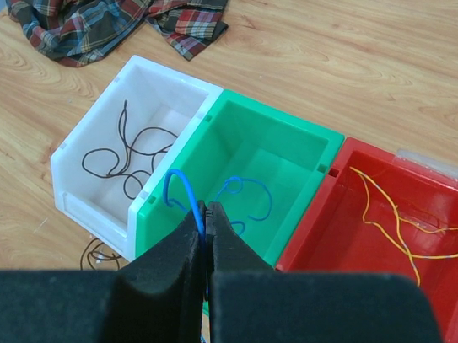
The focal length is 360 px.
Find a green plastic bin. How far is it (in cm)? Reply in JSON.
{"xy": [252, 142], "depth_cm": 38.5}
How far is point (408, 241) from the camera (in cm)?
31.6
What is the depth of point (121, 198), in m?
0.41
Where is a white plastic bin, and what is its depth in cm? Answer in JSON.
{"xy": [170, 99], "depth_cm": 41.8}
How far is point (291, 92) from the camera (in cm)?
41.8
